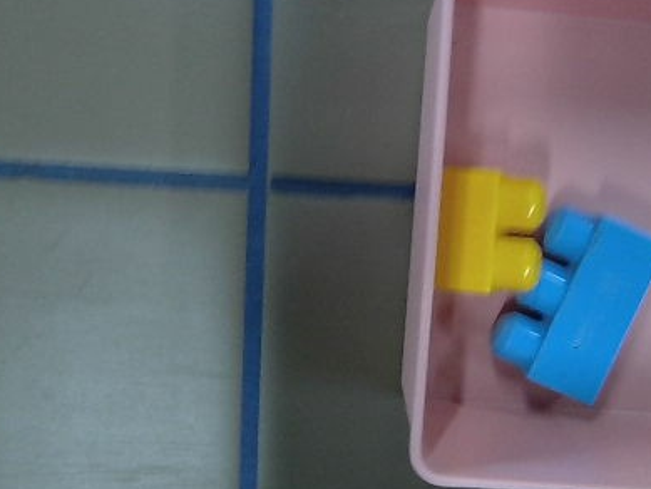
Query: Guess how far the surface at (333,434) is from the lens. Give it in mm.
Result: I'd estimate 437 mm.
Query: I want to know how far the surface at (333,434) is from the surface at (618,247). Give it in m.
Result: About 0.186 m.
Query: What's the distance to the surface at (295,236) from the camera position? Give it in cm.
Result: It's 43.0 cm away.
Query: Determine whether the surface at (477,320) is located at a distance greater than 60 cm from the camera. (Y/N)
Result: N.
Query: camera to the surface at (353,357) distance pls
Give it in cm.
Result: I'd say 43.5 cm.
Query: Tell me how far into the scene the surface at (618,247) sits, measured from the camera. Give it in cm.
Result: The surface at (618,247) sits about 40.0 cm away.
